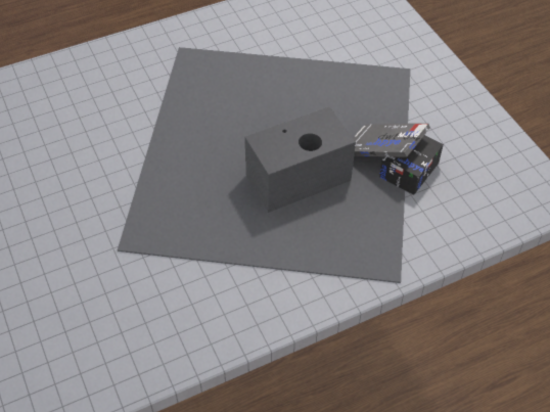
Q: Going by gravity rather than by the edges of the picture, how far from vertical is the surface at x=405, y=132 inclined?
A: 57°
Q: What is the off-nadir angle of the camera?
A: 37°
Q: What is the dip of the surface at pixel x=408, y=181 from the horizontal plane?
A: 90°
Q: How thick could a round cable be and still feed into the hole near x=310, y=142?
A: 3.1 centimetres
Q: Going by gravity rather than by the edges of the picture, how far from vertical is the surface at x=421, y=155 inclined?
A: 90°
